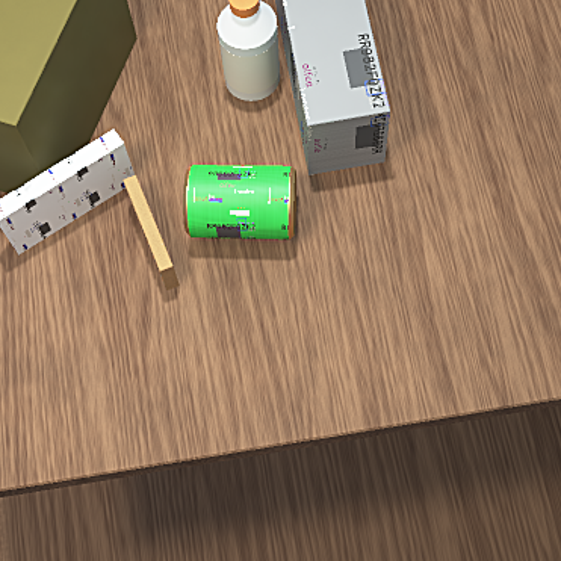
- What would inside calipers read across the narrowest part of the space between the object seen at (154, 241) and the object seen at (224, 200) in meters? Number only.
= 0.026
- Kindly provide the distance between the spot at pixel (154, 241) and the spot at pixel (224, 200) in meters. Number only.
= 0.081
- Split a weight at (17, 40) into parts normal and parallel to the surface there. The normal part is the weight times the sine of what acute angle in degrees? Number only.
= 90
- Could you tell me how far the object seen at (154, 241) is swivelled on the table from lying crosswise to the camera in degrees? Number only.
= 67
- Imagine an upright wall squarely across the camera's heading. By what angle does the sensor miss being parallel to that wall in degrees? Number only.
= 67
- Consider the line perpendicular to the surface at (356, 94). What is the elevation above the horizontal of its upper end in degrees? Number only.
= 90
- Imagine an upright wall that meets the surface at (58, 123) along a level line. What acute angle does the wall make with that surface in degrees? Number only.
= 0
